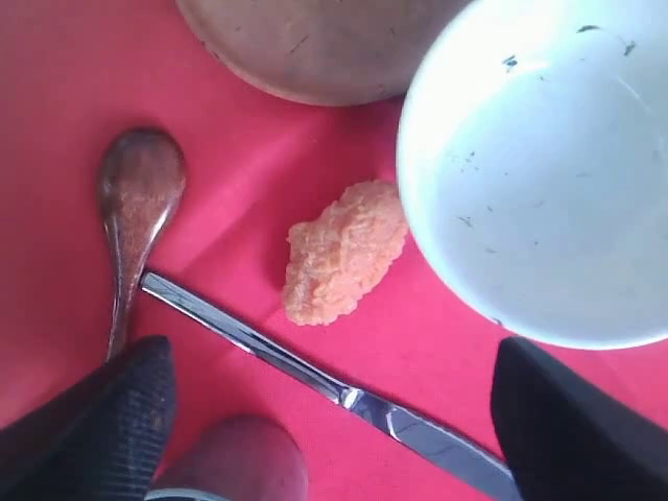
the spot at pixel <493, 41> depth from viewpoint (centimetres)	19.3
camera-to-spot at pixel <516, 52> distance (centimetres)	20.5
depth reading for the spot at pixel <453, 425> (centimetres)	23.1
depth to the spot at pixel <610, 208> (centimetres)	21.1
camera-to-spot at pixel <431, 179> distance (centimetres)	20.9
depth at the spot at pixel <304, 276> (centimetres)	21.3
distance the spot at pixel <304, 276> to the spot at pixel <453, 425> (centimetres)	9.6
